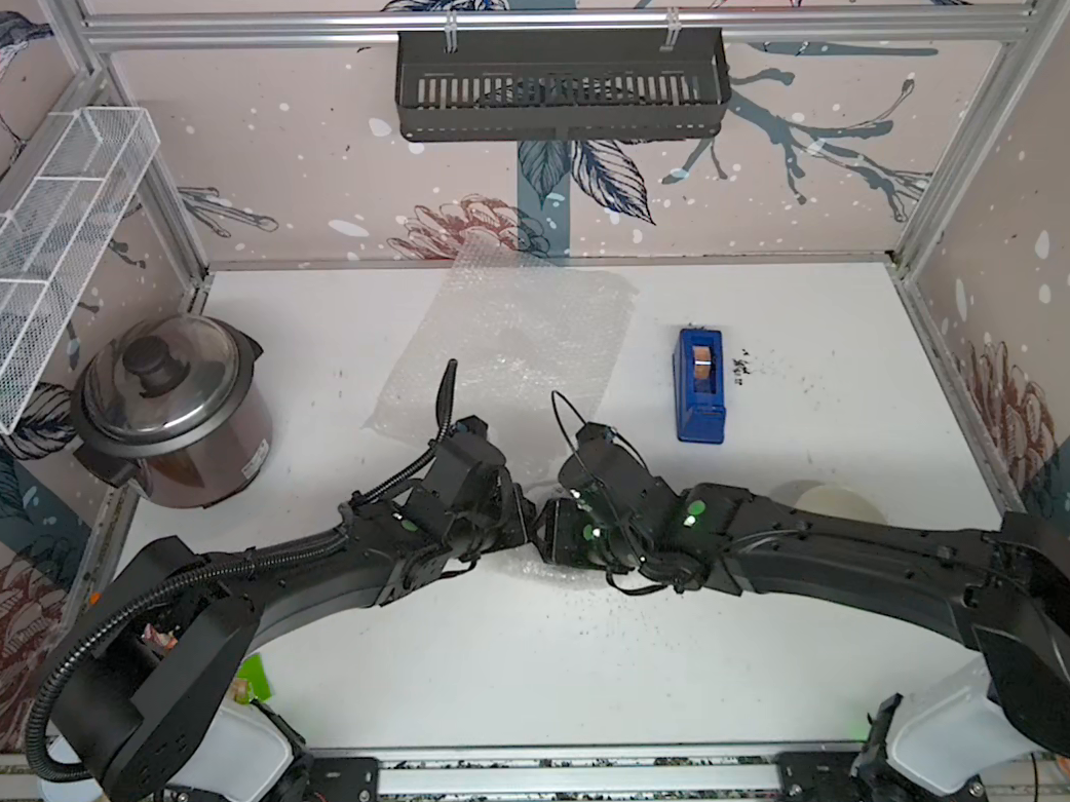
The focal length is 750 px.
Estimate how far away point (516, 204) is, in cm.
120.7
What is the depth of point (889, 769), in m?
0.640
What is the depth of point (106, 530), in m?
1.001
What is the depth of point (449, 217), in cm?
122.7
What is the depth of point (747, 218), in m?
1.226
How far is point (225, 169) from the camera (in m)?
1.144
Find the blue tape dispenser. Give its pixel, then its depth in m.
(697, 356), 1.025 m
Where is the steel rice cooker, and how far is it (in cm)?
(176, 403), 85.8 cm
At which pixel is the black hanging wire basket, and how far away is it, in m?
(476, 90), 1.086 m
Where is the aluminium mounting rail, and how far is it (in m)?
(480, 800), 0.761 m
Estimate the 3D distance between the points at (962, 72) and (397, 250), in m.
0.875
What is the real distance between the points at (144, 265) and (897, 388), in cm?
114.2
